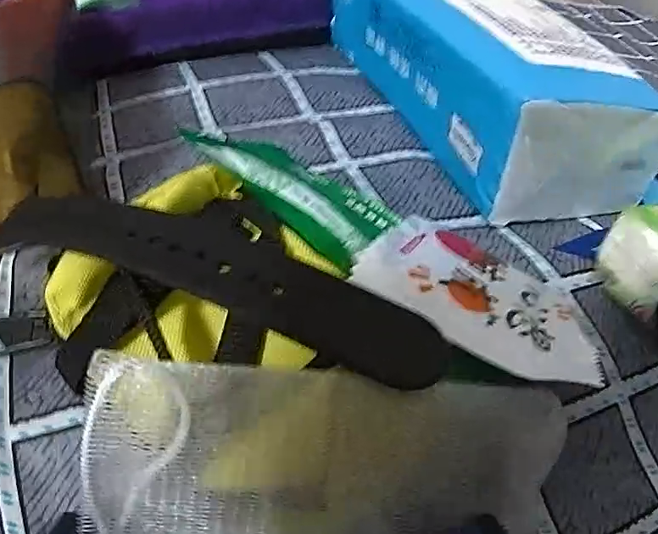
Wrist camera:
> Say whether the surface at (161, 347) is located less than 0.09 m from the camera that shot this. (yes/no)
no
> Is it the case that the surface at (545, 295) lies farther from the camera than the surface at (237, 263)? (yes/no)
yes
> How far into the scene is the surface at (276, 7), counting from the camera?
0.250 m
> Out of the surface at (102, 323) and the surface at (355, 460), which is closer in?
the surface at (355, 460)
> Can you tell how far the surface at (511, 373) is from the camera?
0.104 m
